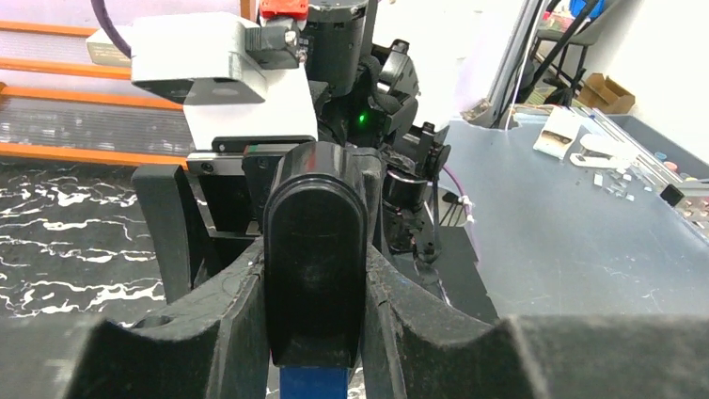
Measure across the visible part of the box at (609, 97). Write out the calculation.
Actual size ≈ 31.0 cm
Edges: (583, 84), (630, 108)
Apparent size = √((630 − 583)² + (108 − 84)²) = 53 px
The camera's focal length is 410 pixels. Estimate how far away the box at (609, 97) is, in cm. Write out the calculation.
Depth = focal length × actual size / apparent size = 410 × 31.0 / 53 = 239.8 cm
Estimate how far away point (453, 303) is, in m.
0.47
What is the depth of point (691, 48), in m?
2.08
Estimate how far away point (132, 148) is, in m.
0.64
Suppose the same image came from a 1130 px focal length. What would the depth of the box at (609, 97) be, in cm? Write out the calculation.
Depth = focal length × actual size / apparent size = 1130 × 31.0 / 53 = 660.9 cm
